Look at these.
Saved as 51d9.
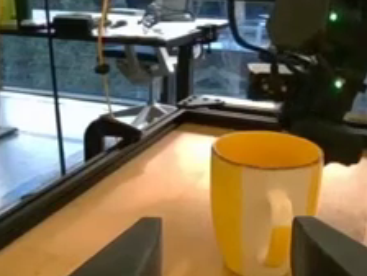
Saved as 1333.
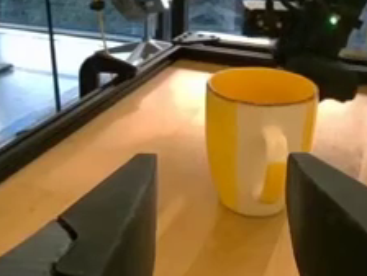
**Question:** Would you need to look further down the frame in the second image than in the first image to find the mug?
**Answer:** No

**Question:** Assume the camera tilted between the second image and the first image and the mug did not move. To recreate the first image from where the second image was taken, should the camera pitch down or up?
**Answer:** Up

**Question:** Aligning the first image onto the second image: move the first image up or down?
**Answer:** Up

